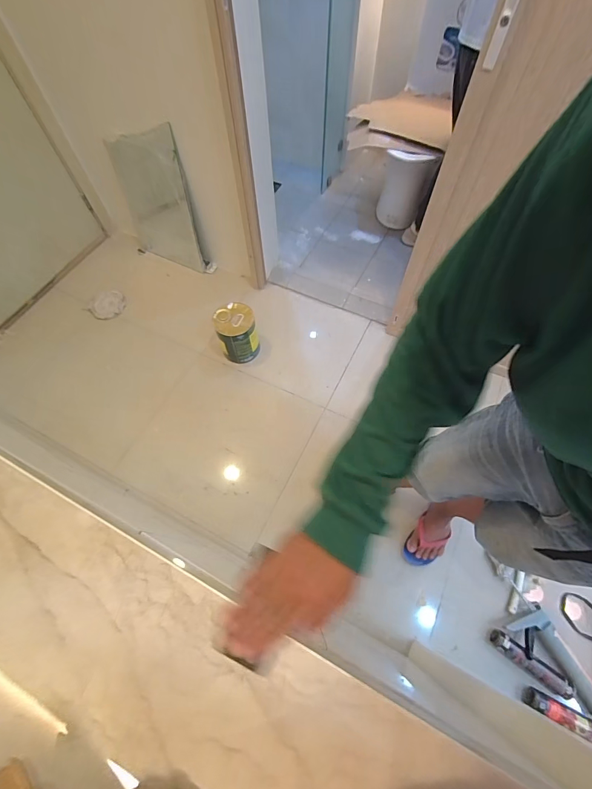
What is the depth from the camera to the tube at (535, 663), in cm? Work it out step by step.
Edge pixels: (489, 633), (574, 697)
Physical span across the line of sight ≈ 30.5 cm
Span in pixels = √((574 − 489)² + (697 − 633)²) = 106 px
Focal length ≈ 350 px
Depth = focal length × physical span ÷ span in pixels = 350 × 30.5 ÷ 106 = 100.7 cm
